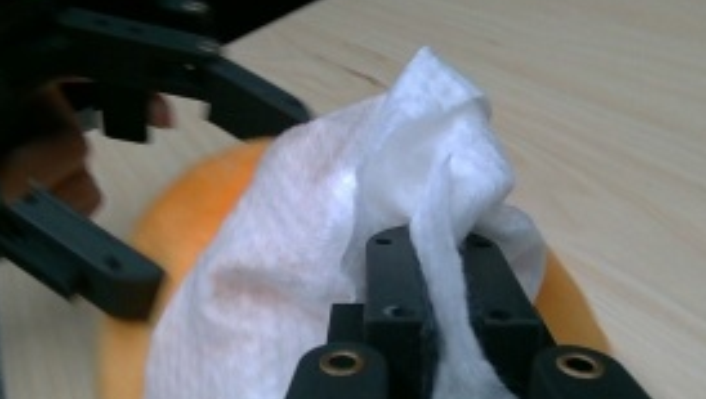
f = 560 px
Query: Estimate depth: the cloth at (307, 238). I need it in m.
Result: 0.106 metres
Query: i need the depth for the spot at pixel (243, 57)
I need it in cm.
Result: 48.6 centimetres
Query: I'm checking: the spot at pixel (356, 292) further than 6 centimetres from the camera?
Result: yes
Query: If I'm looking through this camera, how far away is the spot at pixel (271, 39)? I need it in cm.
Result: 50.0 centimetres
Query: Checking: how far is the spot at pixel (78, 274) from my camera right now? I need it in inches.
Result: 5.0 inches
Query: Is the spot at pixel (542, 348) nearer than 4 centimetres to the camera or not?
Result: no
